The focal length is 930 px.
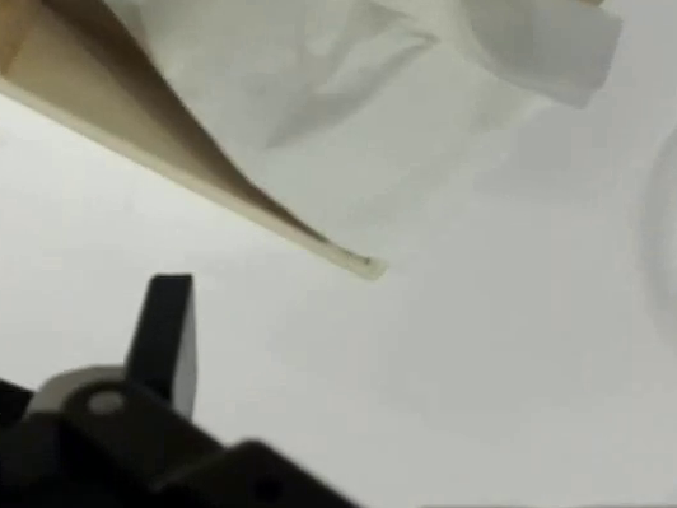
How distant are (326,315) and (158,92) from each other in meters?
0.119

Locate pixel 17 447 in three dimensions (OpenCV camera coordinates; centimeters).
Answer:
(-3.9, 2.4, 11.3)

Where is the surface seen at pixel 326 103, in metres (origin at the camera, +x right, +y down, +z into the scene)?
(-0.003, -0.038, 0.233)

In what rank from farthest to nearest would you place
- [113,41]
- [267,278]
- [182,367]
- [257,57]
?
1. [267,278]
2. [113,41]
3. [257,57]
4. [182,367]

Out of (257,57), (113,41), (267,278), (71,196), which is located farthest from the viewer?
(267,278)

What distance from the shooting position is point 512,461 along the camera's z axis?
0.401m

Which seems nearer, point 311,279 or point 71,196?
point 71,196

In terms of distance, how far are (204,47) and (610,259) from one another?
178 millimetres

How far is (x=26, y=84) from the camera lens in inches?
8.65

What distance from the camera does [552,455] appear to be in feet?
1.314

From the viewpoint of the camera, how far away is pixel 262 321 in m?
0.345

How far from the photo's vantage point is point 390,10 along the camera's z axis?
0.727 feet

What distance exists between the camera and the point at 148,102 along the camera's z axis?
252 millimetres

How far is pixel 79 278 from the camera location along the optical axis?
1.065 ft

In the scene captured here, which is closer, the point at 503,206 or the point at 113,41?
the point at 113,41

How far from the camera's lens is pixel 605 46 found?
0.686 feet

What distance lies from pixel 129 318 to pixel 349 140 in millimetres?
140

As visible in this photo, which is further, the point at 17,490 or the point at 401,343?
the point at 401,343

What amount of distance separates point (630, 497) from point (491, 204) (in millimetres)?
169

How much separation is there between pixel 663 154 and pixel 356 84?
13.8 centimetres

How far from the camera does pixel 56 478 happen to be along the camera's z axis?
11.2 cm

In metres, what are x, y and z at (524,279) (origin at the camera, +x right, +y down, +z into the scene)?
(0.067, 0.009, 0.345)

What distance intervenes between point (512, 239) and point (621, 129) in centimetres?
5.3
